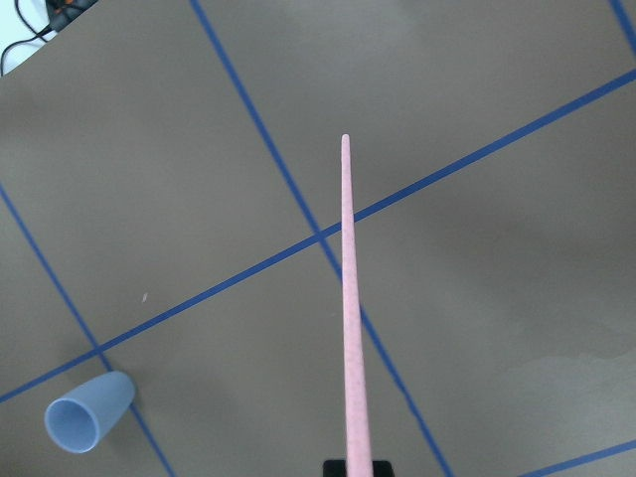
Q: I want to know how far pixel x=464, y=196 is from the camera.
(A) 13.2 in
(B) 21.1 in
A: B
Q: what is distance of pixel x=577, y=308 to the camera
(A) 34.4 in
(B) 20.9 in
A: B
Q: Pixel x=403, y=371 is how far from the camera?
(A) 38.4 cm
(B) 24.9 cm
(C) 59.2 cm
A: C
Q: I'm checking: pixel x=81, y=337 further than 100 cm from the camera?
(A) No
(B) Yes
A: A
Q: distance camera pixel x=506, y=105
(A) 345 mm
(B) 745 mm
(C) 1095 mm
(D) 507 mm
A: D
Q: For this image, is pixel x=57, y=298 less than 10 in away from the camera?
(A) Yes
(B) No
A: B
